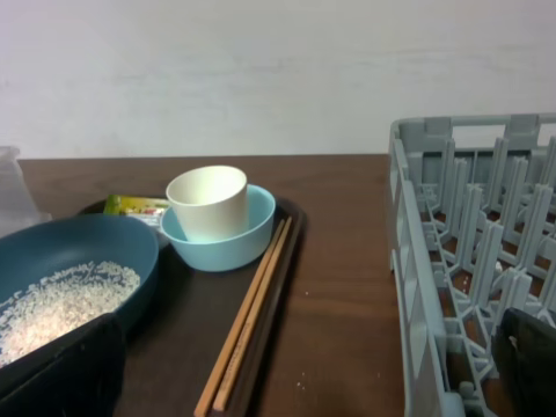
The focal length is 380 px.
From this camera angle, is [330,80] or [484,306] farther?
[330,80]

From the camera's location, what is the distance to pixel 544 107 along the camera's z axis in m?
0.510

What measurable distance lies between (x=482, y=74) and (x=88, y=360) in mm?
583

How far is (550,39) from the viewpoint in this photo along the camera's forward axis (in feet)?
1.541

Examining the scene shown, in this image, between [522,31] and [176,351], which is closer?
[176,351]

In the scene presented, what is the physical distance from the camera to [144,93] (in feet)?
2.118

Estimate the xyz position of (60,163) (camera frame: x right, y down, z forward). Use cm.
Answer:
(-40.3, -8.3, 72.5)

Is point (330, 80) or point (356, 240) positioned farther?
point (330, 80)

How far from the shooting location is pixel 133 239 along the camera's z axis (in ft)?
1.313

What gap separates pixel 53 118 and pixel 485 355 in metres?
0.769

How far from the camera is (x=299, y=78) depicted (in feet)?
1.879

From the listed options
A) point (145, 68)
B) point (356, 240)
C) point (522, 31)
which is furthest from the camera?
point (145, 68)

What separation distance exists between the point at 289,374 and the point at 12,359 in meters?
0.222

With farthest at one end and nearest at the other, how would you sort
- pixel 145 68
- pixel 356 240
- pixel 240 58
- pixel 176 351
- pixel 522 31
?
pixel 145 68
pixel 240 58
pixel 522 31
pixel 356 240
pixel 176 351

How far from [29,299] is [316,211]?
314mm

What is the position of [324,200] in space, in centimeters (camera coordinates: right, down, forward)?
(6.2, -1.0, 49.0)

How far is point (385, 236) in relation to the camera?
40.7 centimetres

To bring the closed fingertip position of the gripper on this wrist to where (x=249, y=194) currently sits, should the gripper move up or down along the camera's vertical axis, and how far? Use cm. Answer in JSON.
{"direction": "up", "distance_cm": 5.1}

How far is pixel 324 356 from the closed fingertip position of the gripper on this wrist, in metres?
0.209

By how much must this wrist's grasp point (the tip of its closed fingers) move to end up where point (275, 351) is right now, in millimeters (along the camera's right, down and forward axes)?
(-8, 78, 202)

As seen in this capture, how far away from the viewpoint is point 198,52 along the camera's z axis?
1.933 ft

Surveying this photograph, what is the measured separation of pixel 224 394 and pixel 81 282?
212mm

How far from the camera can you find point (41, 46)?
2.120 ft

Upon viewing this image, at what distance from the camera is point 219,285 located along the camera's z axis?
0.368 meters

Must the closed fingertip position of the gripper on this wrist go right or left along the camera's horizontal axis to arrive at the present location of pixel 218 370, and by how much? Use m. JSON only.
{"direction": "left", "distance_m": 0.050}

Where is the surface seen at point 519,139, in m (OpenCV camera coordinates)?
(0.279, -0.080, 0.413)
